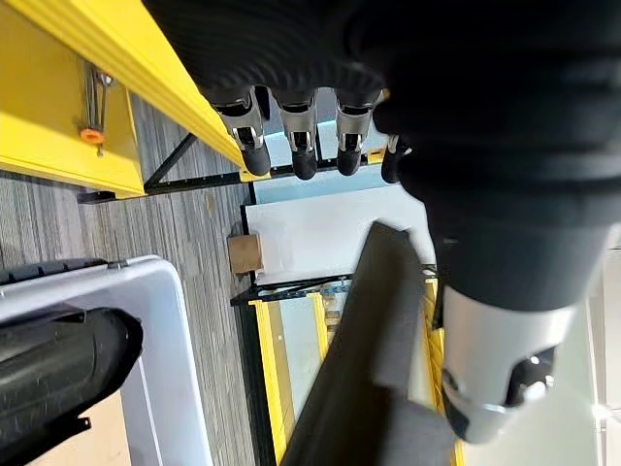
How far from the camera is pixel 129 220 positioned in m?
0.929

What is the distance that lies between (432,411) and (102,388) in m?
0.476

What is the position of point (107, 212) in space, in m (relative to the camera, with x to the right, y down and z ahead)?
(-0.591, -0.109, 0.858)

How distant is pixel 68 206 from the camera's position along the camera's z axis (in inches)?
29.61

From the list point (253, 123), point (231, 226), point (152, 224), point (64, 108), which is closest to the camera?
point (253, 123)

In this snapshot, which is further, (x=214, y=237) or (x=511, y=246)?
(x=214, y=237)

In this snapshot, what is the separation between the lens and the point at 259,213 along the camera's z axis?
5.924 ft

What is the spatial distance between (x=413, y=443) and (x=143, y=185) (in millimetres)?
869

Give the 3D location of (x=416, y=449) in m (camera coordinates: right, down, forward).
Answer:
(0.028, 0.057, 0.087)

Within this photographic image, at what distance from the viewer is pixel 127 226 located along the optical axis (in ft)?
3.023

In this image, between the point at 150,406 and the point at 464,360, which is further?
the point at 150,406

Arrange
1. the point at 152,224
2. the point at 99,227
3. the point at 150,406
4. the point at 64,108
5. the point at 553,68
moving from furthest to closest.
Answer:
the point at 152,224, the point at 99,227, the point at 64,108, the point at 150,406, the point at 553,68

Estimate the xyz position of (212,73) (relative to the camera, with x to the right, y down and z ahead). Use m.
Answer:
(-0.028, -0.047, 0.081)

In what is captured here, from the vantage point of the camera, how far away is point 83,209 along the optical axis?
2.590 ft

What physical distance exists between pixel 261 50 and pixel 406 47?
0.035m

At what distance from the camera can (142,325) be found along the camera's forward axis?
1.501 ft

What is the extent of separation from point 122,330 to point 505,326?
504 mm

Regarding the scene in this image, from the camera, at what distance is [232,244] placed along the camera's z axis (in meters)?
1.557

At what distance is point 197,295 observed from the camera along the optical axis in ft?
3.988

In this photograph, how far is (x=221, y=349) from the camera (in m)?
1.349

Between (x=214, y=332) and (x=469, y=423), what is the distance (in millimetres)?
1359

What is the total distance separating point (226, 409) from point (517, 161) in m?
1.513

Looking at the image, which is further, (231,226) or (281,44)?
(231,226)
